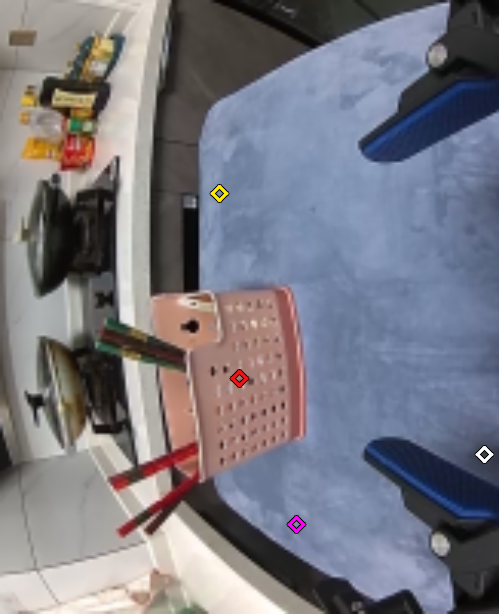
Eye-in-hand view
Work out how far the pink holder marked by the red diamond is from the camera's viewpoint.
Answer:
Around 33.0 centimetres.
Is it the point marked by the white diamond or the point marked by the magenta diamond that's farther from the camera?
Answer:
My answer is the point marked by the magenta diamond.
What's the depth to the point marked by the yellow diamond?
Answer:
About 48.0 centimetres from the camera.
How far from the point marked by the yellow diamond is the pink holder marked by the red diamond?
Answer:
It's about 28.1 centimetres.
